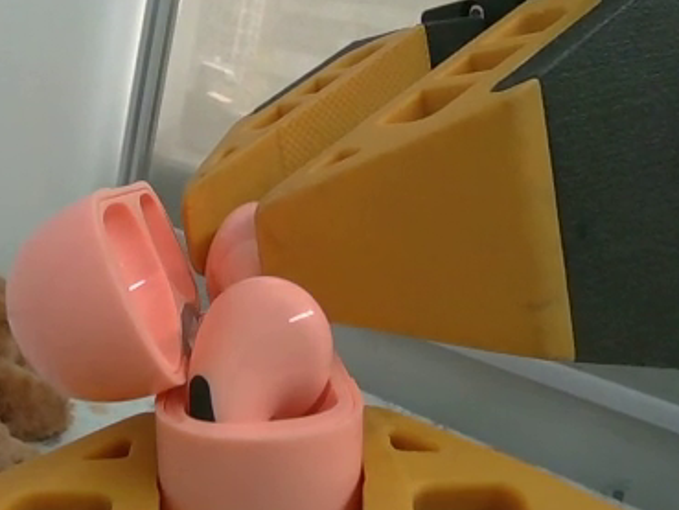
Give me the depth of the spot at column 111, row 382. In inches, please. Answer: Around 2.8 inches.
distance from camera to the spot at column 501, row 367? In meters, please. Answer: Around 0.866 meters.
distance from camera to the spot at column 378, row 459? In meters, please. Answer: Around 0.081 meters.
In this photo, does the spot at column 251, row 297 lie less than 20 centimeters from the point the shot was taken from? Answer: Yep.
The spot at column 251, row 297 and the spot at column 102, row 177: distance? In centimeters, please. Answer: Around 93.1 centimeters.
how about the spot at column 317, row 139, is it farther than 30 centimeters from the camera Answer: Nope.
